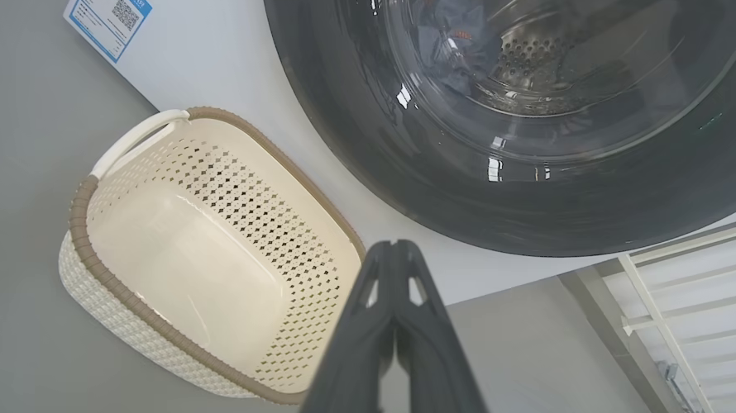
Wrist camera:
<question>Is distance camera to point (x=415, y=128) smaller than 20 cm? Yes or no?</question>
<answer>no</answer>
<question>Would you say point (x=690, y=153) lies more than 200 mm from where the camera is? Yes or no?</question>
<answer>yes</answer>
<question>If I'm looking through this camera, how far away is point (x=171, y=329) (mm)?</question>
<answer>about 308 mm</answer>
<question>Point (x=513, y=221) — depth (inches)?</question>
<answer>about 15.1 in</answer>
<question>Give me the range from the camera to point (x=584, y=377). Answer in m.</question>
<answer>about 1.230 m</answer>
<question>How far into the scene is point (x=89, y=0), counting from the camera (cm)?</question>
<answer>about 42.3 cm</answer>
